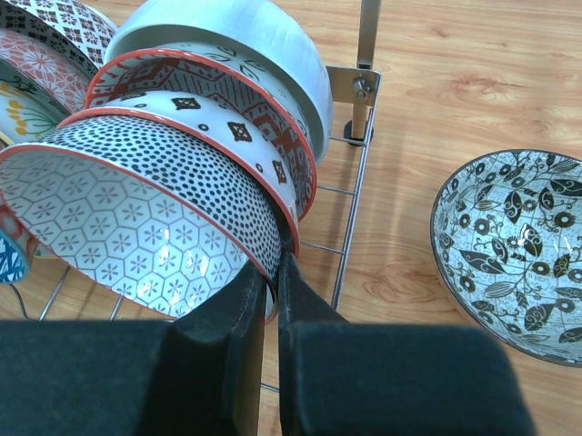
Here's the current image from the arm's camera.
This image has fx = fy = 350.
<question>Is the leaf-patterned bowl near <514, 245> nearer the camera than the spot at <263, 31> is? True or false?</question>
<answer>false</answer>
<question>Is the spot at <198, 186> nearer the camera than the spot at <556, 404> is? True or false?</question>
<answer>true</answer>
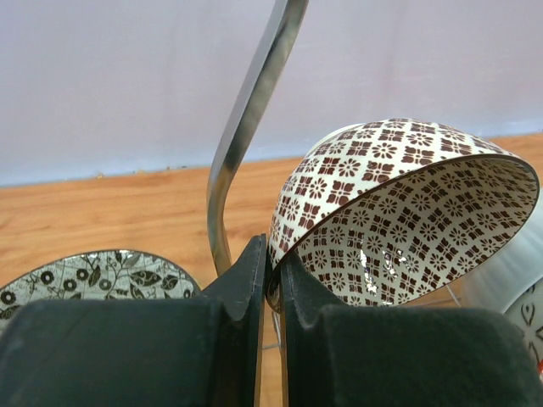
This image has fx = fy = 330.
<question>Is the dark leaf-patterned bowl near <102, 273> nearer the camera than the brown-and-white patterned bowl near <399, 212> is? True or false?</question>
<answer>false</answer>
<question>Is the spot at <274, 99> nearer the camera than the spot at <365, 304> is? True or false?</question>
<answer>false</answer>
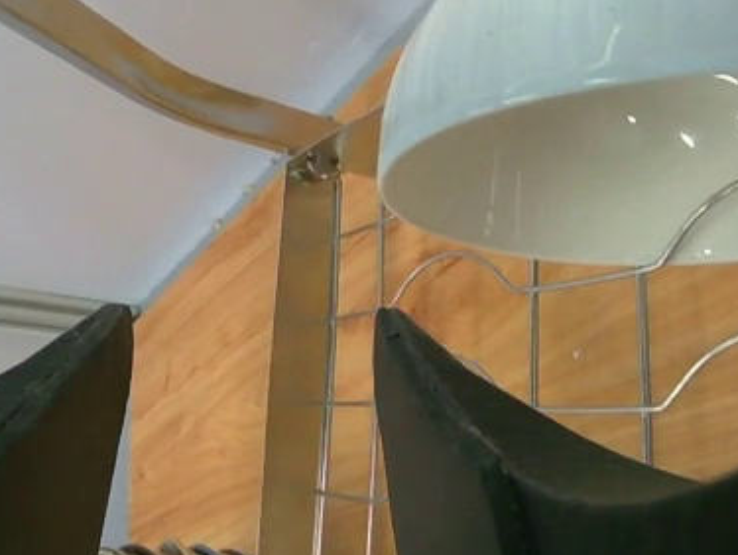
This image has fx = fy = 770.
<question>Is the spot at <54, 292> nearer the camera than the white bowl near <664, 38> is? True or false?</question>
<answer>false</answer>
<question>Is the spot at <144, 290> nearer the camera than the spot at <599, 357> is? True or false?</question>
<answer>false</answer>
